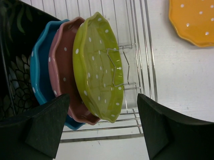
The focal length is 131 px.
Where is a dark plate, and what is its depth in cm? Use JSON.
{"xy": [16, 66], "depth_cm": 17.2}
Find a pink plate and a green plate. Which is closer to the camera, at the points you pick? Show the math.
Pink plate: pixel (61, 76), depth ≈ 18.0 cm
Green plate: pixel (97, 66), depth ≈ 22.4 cm
Compare the depths: 18.0 < 22.4
Answer: pink plate
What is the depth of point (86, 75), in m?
0.158
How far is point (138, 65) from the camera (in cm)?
33.8
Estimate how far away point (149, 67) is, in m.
0.336
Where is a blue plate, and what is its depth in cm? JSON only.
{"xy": [41, 66], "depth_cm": 16.6}
